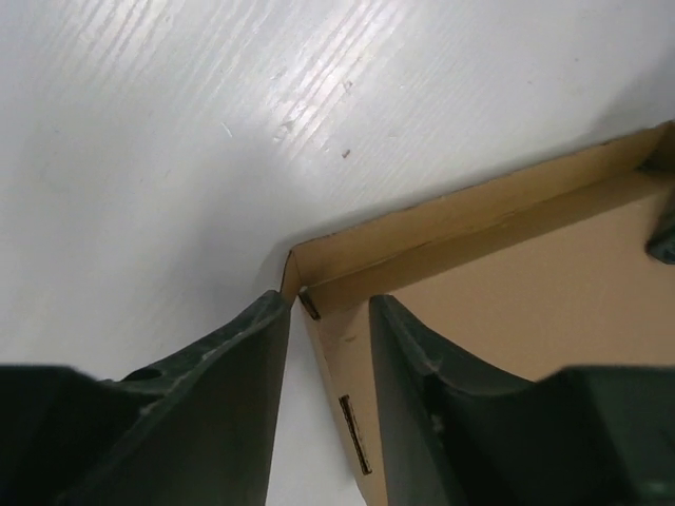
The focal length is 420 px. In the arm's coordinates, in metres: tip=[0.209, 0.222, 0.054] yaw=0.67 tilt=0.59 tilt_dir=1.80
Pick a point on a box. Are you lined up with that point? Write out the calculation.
Box: pixel (525, 266)
Going straight down, the gripper lands at: (306, 266)
Gap right in the image ~ 0.094 m
Gap up in the image ~ 0.001 m
Image right, in the arm's axes = (cos(yaw), sin(yaw)) = (cos(0.67), sin(0.67)) = (0.784, 0.621)
Image up, in the arm's axes = (-sin(yaw), cos(yaw)) = (-0.621, 0.784)
Move = gap right * image right + gap up * image up = 0.094 * (0.784, 0.621) + 0.001 * (-0.621, 0.784) = (0.073, 0.059) m
Goal = tip + move = (0.209, 0.222) + (0.073, 0.059) = (0.282, 0.281) m
Length of the move = sqrt(0.073**2 + 0.059**2) = 0.094 m
Lined up (within 0.02 m)? 0.094 >= 0.02, so no
